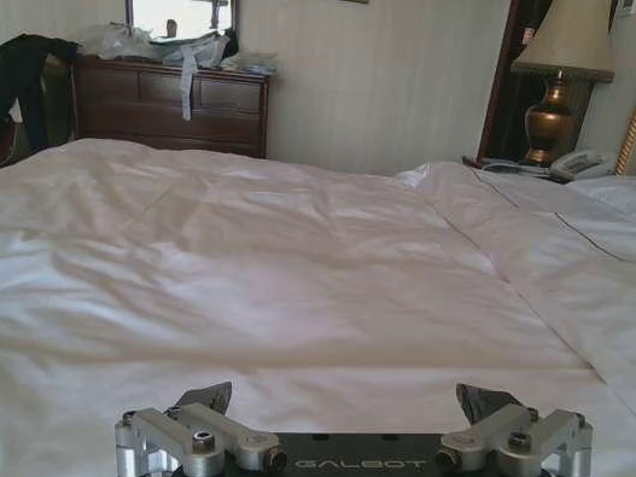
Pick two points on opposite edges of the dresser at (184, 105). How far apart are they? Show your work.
Real size ≈ 116.1 cm
Edge pixels: (72, 95), (267, 114)
Size in the image = √((267 - 72)² + (114 - 95)²) = 196 px
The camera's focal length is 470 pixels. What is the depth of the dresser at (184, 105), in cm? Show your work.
Depth = focal length × real size / size in the image = 470 × 116.1 / 196 = 278.4 cm
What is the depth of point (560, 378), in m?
0.49
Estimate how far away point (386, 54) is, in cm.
327.6
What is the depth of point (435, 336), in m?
0.56
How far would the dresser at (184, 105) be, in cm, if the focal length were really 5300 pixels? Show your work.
Depth = focal length × real size / size in the image = 5300 × 116.1 / 196 = 3139.4 cm
